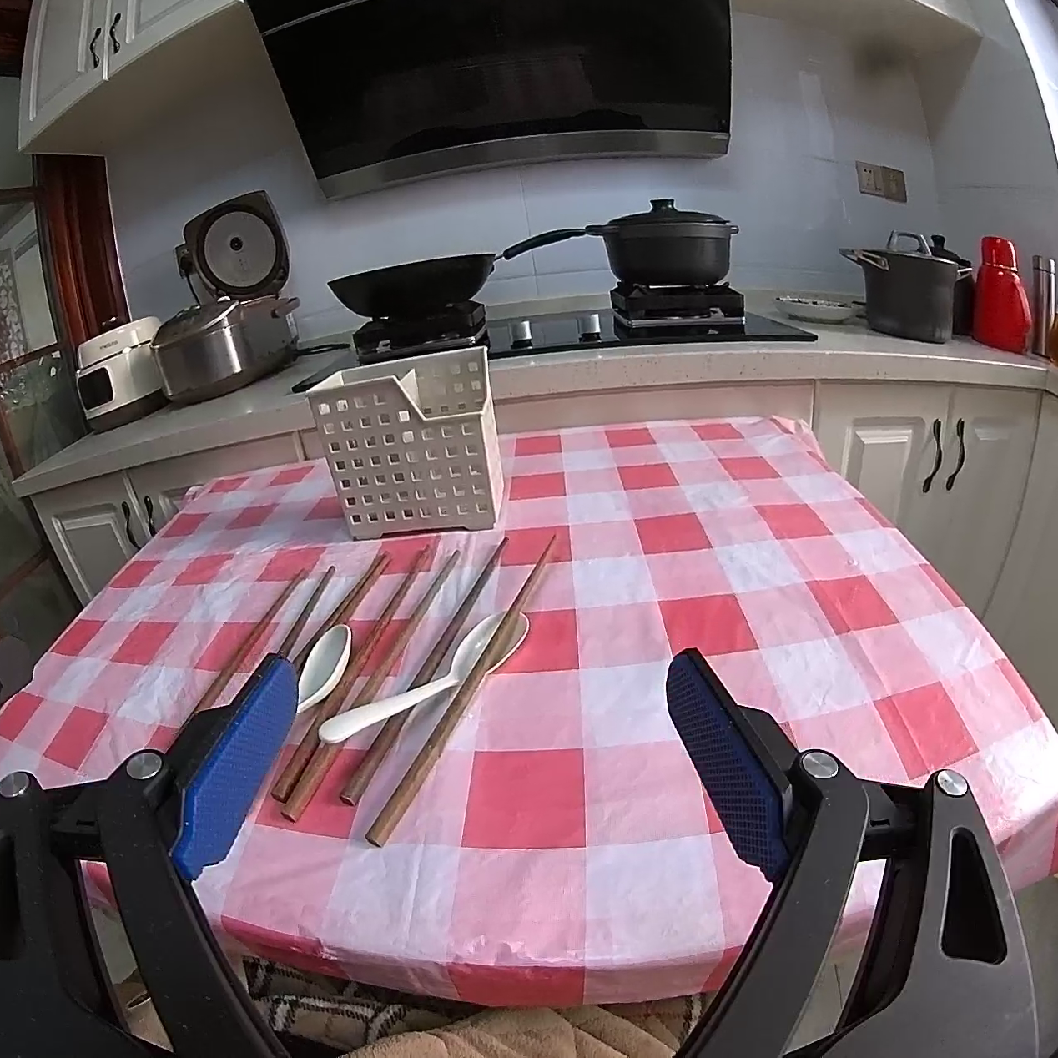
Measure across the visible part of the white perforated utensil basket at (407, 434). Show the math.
Physical size: about 16.4 cm
Edge pixels: (395, 360), (417, 532)
Size in pixels = sqrt((417 - 395)^2 + (532 - 360)^2) = 173 px
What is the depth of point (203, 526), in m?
0.58
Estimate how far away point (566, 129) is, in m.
0.81
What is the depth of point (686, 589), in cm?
33.6
